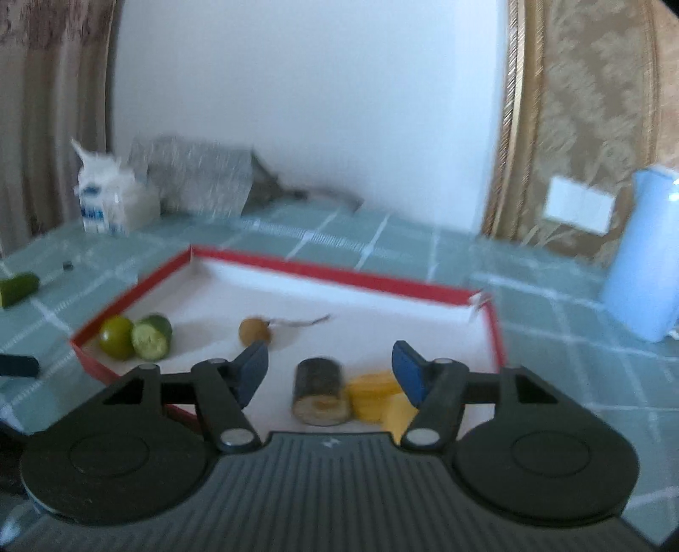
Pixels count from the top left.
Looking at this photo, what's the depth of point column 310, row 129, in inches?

28.2 inches.

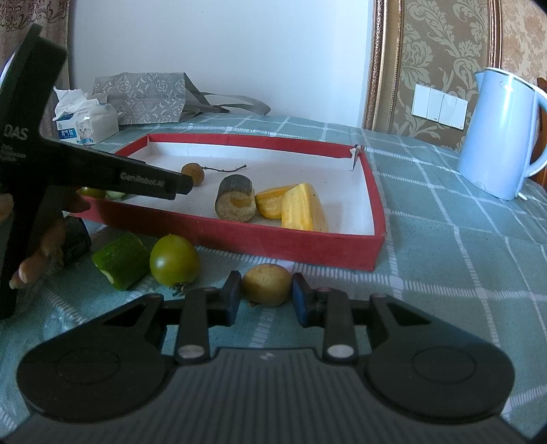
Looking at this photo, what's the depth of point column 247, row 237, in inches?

7.1 inches.

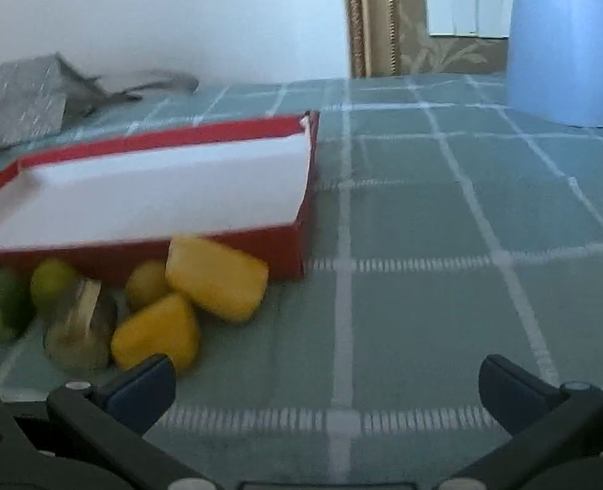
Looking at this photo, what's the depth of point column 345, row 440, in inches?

6.4 inches.

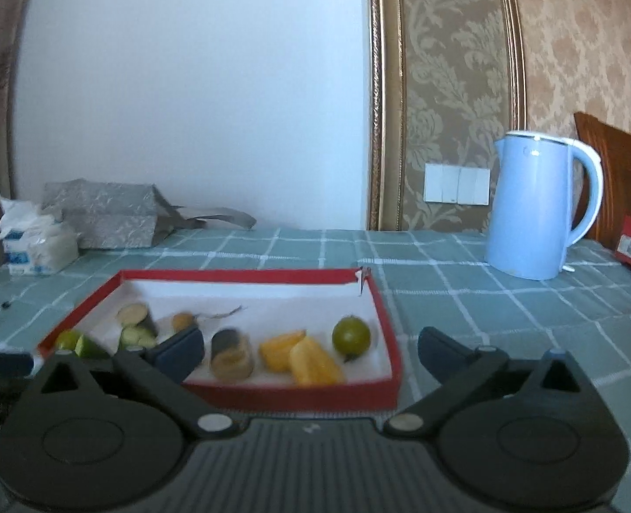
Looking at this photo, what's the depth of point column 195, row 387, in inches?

8.0 inches.

